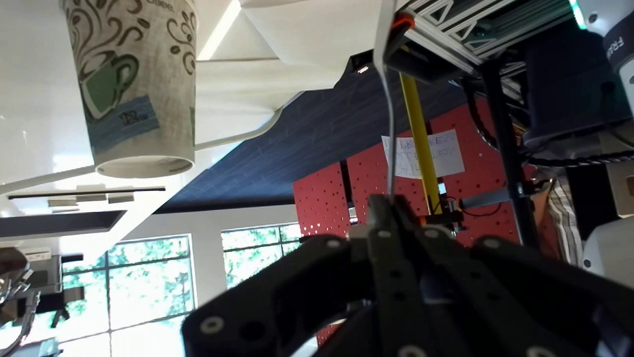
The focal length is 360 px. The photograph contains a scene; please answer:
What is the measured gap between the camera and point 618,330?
88 mm

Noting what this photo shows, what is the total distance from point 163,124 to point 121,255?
597.7cm

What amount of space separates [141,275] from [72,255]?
3.39 metres

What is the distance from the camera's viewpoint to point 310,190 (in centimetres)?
472.3

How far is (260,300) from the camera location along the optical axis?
0.308ft

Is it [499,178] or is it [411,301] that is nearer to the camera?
[411,301]

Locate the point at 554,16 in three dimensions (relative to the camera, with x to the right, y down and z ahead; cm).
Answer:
(32.8, -22.9, 51.0)

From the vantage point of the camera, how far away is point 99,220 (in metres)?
1.44

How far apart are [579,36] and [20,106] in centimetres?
71.5

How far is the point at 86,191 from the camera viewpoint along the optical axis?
0.81m

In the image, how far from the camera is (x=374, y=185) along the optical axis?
13.503 feet

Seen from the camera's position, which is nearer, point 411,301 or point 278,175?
point 411,301

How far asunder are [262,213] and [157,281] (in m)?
2.02

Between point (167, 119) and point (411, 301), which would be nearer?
point (411, 301)

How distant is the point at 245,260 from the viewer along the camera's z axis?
6275 mm

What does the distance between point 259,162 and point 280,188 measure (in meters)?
1.44

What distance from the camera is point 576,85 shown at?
506 mm

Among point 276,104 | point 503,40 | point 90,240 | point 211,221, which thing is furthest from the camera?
point 211,221

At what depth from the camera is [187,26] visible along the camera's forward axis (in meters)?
0.25

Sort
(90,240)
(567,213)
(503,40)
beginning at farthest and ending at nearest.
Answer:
(90,240)
(567,213)
(503,40)

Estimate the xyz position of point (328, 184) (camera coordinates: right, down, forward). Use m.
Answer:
(0.104, 0.064, 4.582)

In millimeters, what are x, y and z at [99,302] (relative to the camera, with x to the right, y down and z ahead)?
(-3097, 1733, 5121)

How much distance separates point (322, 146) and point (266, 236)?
10.795ft
